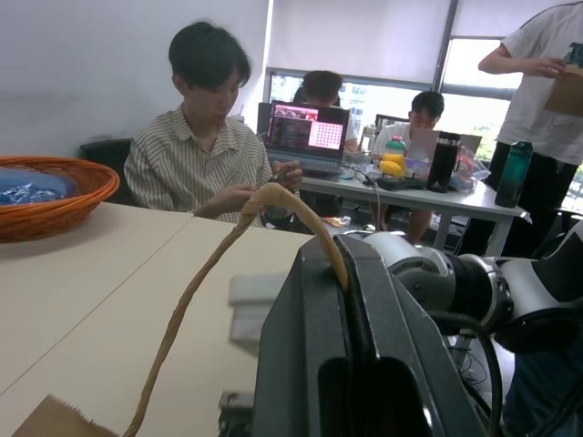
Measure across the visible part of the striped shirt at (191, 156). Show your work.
Physical span ≈ 38.6 cm
Opposite edges: (126, 180), (254, 133)
Span in the image = √((254 - 126)² + (180 - 133)²) = 136 px
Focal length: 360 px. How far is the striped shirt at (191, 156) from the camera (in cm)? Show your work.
Distance from the camera = focal length × physical span / span in the image = 360 × 38.6 / 136 = 102.2 cm
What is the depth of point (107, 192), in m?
0.655
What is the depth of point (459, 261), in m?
0.301
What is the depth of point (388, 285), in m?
0.070
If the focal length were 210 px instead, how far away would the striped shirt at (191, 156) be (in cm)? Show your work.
Distance from the camera = focal length × physical span / span in the image = 210 × 38.6 / 136 = 59.6 cm
